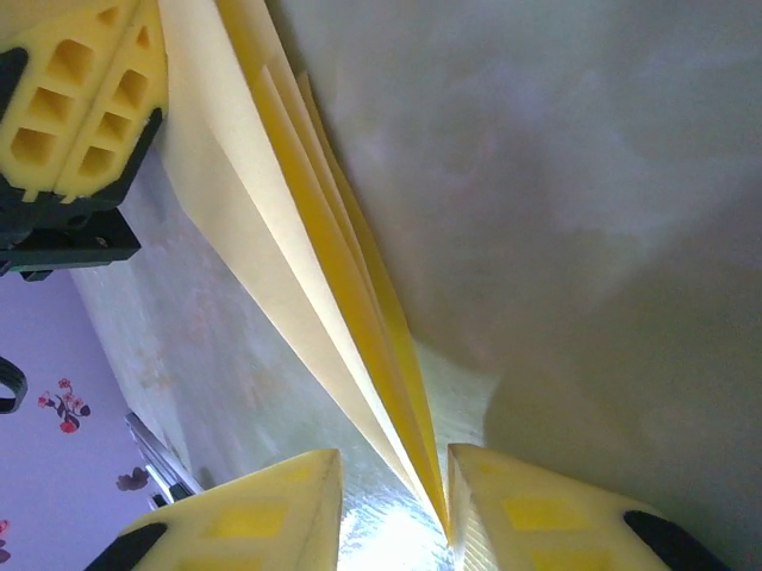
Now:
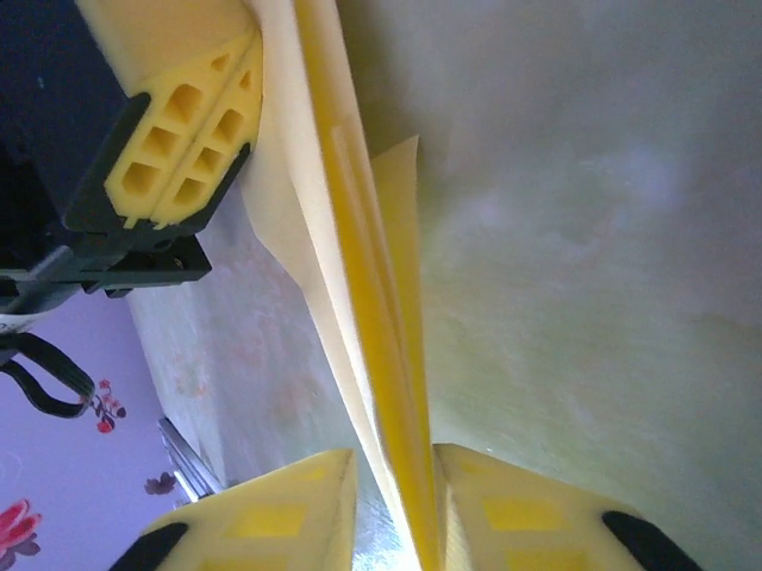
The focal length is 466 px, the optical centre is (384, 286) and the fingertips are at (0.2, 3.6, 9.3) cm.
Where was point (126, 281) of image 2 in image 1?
[42, 261]
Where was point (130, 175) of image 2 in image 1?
[20, 142]
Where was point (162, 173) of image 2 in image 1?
[60, 140]
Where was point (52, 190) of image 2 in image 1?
out of view
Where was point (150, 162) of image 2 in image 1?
[42, 128]
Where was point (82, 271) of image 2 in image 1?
out of view
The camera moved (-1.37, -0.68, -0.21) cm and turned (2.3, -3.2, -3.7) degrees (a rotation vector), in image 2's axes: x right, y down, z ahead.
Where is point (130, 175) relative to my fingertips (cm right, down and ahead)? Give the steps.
Match in image 1: (20, 142)
Lens distortion: small
Corrected for the turn = (20, 142) rotated by (-2.3, 3.2, 3.7) degrees = (73, 146)
Disparity in x = 73 − 130 = -57 px
Pixels from centre = 73 − 384 = -311 px
Depth = (focal length × move right − pixels from centre × move ahead) / disparity = (466 × (-1.37) − (-311) × (-0.21)) / (-57) = (-638.42 − 65.31) / (-57) = -703.73 / (-57) = 12.3 cm
Right of the camera = (x − centre x) × depth / focal length = (130 − 384) × 12.3 / 466 = -6.7 cm
Down from the camera = (y − centre y) × depth / focal length = (175 − 286) × 12.3 / 466 = -2.9 cm
Offset = (right, down, depth) − fingertips = (-6.7, -2.9, 12.3) − (0.2, 3.6, 9.3) = (-6.9, -6.5, 3.0) cm
Between the fingers? no
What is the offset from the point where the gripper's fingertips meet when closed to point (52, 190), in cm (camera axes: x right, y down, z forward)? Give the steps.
Match in image 1: out of view, so can't triangulate
Depth ≈ 10.8 cm
Right of the camera = (x − centre x) × depth / focal length = (52 − 384) × 10.8 / 466 = -7.7 cm
Down from the camera = (y − centre y) × depth / focal length = (190 − 286) × 10.8 / 466 = -2.2 cm
Offset = (right, down, depth) − fingertips = (-7.7, -2.2, 10.8) − (0.2, 3.6, 9.3) = (-7.9, -5.8, 1.5) cm
Between the fingers? no
